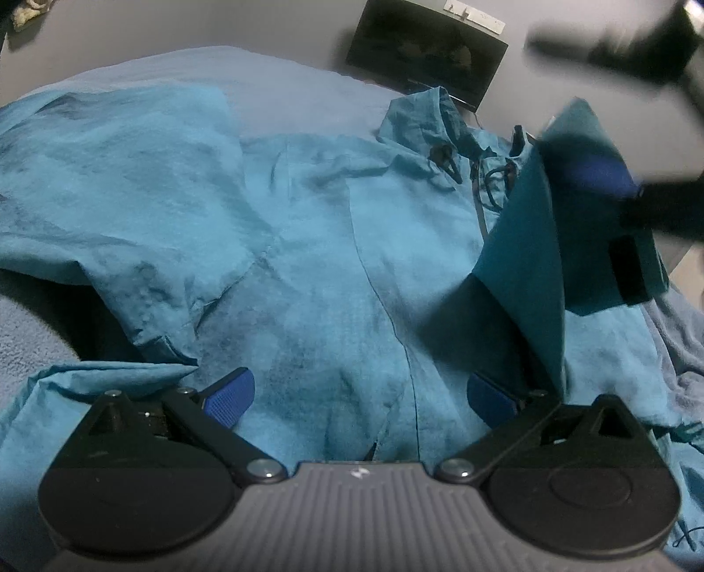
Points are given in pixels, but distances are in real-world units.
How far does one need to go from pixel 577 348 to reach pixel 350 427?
0.899ft

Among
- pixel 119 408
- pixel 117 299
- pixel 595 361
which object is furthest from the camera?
pixel 595 361

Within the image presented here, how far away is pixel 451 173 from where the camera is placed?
0.416 metres

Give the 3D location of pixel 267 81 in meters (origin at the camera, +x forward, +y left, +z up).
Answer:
(0.582, 0.195, 0.459)

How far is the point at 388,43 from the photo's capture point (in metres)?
1.335

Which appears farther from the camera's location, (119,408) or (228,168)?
(228,168)

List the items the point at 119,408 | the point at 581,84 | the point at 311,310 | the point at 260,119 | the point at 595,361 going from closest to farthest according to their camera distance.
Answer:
the point at 119,408
the point at 311,310
the point at 595,361
the point at 260,119
the point at 581,84

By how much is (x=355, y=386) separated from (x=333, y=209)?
0.176 meters

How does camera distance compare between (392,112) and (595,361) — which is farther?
(392,112)

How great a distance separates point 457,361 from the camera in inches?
9.29

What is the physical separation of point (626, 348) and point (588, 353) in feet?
0.330

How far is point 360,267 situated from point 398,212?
0.326 ft

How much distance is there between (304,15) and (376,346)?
2077mm

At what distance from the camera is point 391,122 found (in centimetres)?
48.0

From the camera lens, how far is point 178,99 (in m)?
0.216

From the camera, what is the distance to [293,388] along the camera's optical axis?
0.186 m

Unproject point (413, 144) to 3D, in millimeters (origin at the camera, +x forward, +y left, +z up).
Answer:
(453, -84, 224)

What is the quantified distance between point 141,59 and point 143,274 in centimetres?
87.9

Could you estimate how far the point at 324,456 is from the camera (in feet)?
0.541

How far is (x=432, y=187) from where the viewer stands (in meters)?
0.392

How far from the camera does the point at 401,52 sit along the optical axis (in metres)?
1.362

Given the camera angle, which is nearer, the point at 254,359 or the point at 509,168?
the point at 254,359

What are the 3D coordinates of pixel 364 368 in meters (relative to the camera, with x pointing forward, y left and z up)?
(0.210, -0.005, -0.049)
